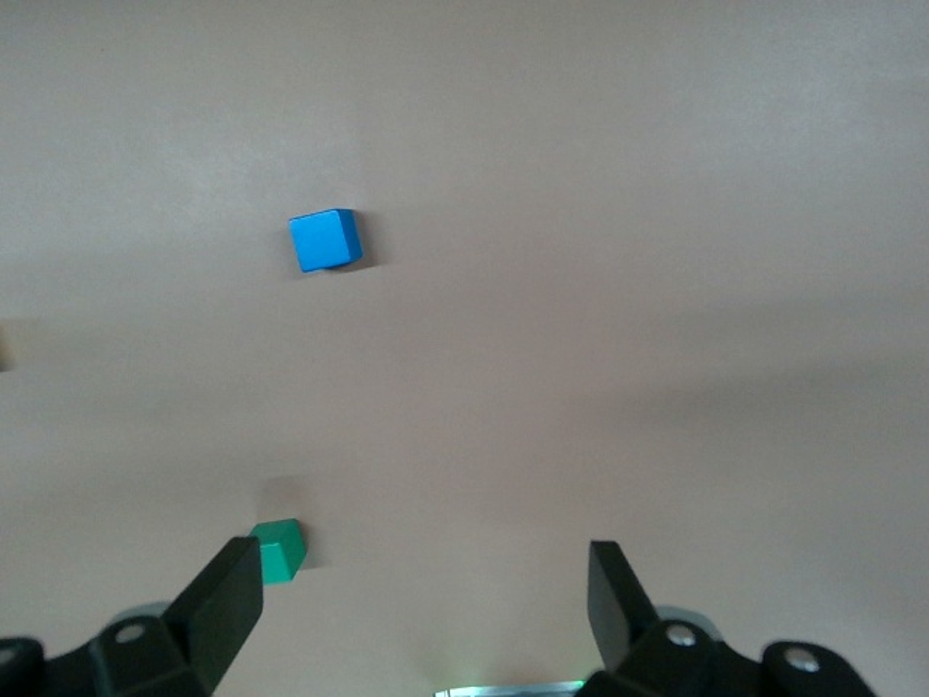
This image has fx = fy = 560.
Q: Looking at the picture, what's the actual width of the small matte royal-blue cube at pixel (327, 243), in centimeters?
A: about 5.9 centimeters
